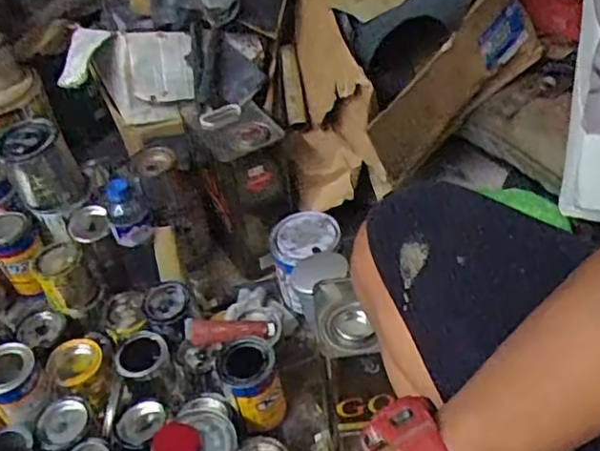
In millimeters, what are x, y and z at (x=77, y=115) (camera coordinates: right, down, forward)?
(-411, -203, 1192)

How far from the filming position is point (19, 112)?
1.091m

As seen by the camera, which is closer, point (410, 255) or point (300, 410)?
point (410, 255)

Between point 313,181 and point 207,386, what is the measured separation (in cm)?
34.1

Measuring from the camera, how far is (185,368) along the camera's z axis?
2.696ft

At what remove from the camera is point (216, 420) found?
779 millimetres

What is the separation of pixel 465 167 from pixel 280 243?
35.1cm

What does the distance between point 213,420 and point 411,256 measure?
447 mm

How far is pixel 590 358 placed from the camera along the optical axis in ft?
1.138

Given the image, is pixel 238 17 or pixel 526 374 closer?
pixel 526 374

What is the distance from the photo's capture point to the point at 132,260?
986mm

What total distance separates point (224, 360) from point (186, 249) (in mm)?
284

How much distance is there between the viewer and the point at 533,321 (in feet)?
1.247

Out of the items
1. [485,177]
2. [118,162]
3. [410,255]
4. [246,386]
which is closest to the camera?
[410,255]

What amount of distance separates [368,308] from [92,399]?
0.553 m

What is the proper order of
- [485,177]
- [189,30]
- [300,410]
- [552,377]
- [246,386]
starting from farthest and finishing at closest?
[485,177]
[189,30]
[300,410]
[246,386]
[552,377]

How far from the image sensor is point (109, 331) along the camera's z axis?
903 mm

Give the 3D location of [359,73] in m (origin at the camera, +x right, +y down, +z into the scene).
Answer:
(0.077, -0.196, 0.829)

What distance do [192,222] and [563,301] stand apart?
2.303 ft

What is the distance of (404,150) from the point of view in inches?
35.40

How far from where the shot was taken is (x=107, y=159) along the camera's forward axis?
1271 mm

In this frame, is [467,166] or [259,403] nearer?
[259,403]

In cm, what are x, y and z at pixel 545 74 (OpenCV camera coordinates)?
(37.1, -22.8, 96.3)
